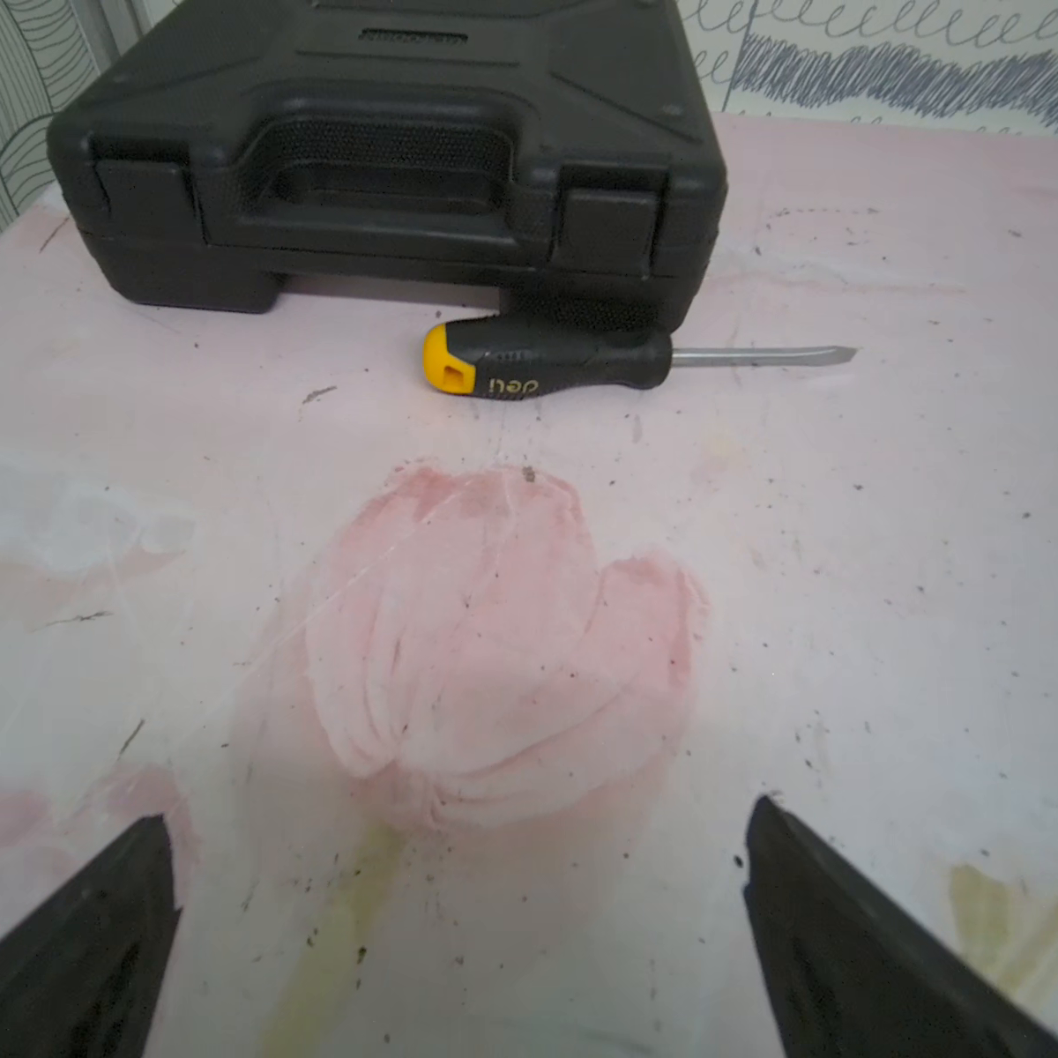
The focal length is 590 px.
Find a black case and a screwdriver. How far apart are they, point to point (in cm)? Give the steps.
Black case: at (443, 141), depth ≈ 20.8 cm
Screwdriver: at (502, 358), depth ≈ 19.9 cm
Difference across the image ≈ 7.6 cm
Depth difference = 20.8 − 19.9 = 0.9 cm
Total distance = √(difference across the image² + depth difference²) = √(7.6² + 0.9²) = 7.7 cm
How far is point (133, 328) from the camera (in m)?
0.239
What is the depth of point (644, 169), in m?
0.185
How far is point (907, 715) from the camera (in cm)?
15.3
